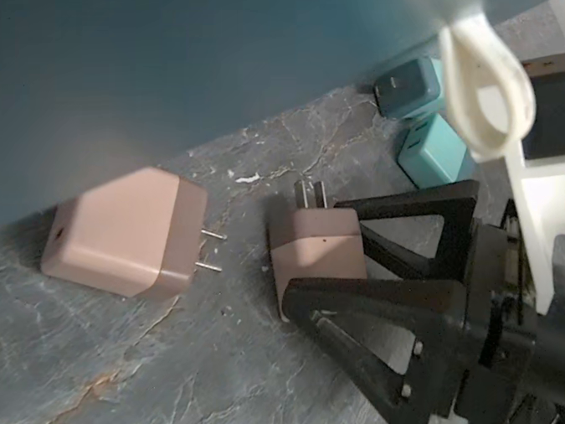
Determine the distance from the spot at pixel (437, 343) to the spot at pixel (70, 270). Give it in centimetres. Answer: Approximately 13.0 cm
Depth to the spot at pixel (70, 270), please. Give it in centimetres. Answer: Approximately 21.0 cm
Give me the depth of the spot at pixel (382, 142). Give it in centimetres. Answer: Approximately 35.4 cm
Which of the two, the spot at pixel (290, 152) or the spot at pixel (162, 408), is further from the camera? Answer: The spot at pixel (290, 152)
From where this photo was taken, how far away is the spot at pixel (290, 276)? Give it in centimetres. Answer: Approximately 26.9 cm
